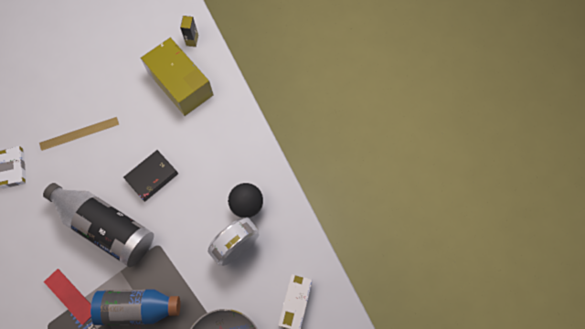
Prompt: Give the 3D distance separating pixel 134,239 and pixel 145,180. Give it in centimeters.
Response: 12 cm

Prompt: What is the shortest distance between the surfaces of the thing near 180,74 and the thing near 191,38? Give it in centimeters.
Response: 2 cm

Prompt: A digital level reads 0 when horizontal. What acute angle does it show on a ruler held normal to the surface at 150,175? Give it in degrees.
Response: 90 degrees

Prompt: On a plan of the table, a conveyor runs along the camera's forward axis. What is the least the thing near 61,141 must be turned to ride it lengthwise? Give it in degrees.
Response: 68 degrees

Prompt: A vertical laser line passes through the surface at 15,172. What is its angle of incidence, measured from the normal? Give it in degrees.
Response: 0 degrees

